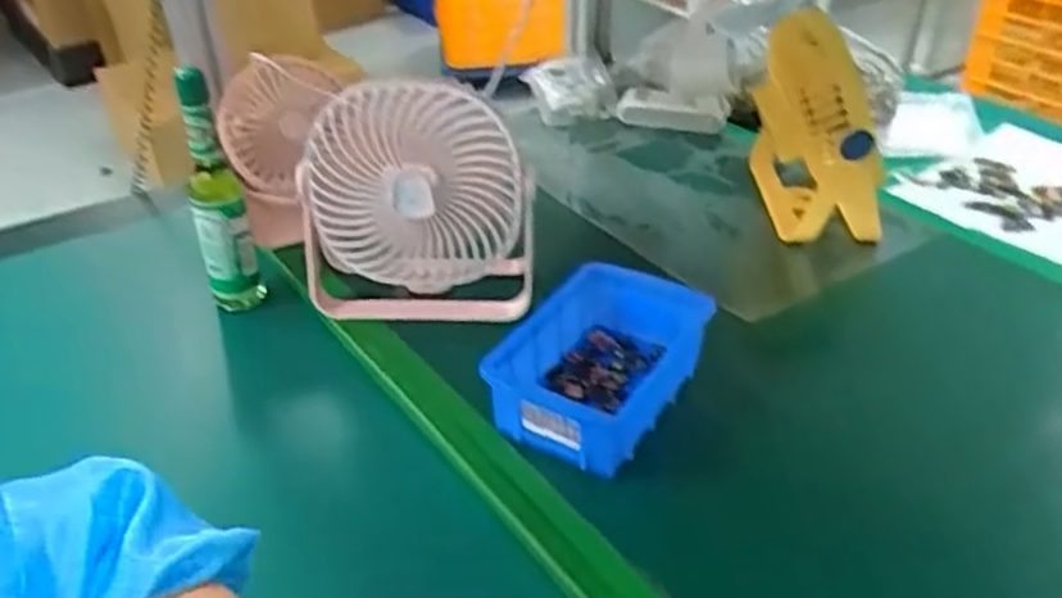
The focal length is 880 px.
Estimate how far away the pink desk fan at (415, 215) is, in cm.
63.6
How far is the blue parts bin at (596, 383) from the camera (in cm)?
57.0
